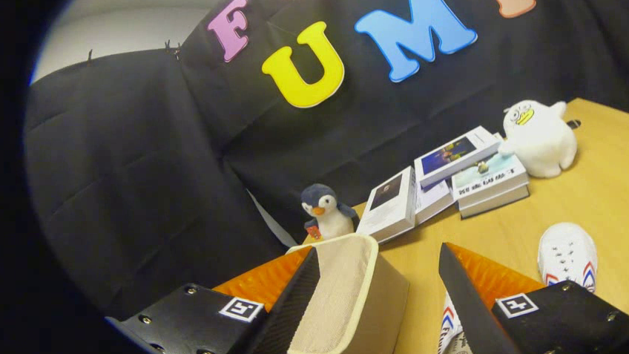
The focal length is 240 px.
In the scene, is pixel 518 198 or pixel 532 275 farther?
pixel 518 198

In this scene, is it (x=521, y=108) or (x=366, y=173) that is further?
(x=366, y=173)

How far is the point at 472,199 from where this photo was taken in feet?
1.40

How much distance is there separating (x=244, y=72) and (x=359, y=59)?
0.56 meters

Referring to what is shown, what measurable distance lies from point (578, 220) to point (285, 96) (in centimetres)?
106.9

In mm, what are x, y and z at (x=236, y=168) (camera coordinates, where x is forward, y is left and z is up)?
(1261, 419, 41)

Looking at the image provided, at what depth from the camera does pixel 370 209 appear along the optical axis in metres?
0.66

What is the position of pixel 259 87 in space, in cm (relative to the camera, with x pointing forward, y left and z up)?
(101.8, 26.6, 44.4)

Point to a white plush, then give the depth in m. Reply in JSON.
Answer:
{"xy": [538, 137], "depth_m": 0.328}

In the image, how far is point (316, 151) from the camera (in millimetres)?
1040

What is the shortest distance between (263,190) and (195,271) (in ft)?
1.97

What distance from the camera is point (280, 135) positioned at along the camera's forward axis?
107.7cm

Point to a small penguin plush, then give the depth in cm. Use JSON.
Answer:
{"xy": [327, 212], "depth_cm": 69.6}

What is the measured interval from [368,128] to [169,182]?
2.956ft

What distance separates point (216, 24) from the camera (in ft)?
3.22

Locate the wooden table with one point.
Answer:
[624,188]

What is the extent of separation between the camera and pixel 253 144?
115.6 centimetres

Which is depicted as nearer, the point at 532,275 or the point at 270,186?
the point at 532,275

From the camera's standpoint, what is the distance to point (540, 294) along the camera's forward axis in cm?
5.3

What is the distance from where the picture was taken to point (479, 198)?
418 millimetres

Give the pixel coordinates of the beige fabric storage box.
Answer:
[351,310]
